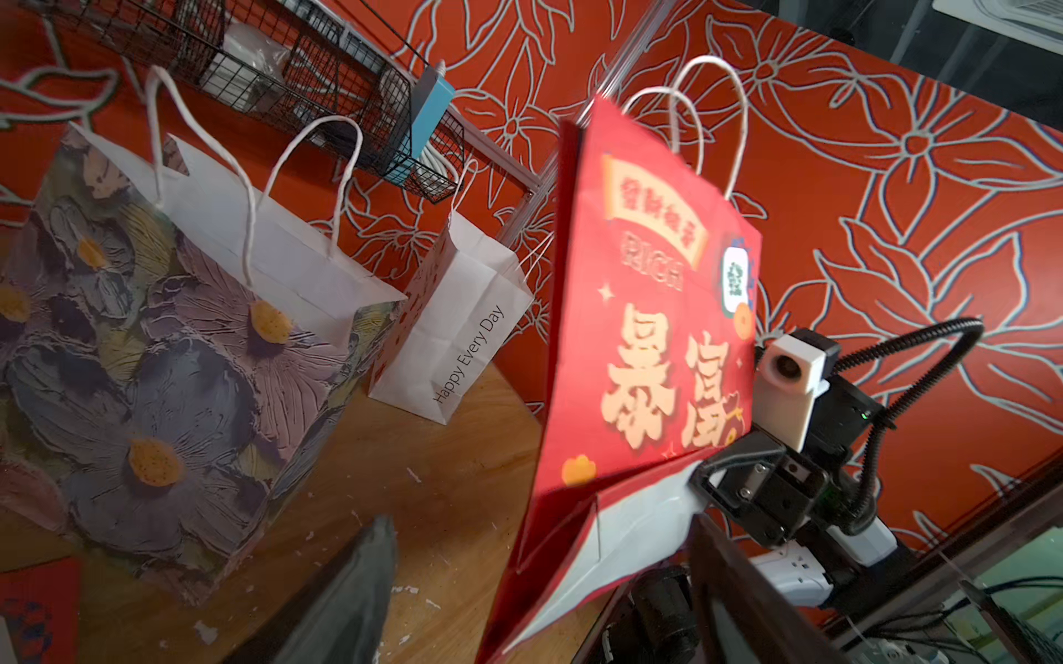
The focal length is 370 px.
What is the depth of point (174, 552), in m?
0.28
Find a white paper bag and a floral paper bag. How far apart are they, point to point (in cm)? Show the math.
White paper bag: pixel (470, 296), depth ≈ 56.5 cm
Floral paper bag: pixel (171, 399), depth ≈ 24.4 cm
Gap in the image plane ≈ 16.3 cm
Depth gap = 56.5 - 24.4 = 32.1 cm
Total distance = sqrt(gap in the image plane^2 + depth gap^2) = sqrt(16.3^2 + 32.1^2) = 36.0 cm
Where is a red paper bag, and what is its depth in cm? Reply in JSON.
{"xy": [655, 245], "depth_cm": 16.7}
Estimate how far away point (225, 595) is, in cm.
31.5
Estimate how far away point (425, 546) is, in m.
0.46
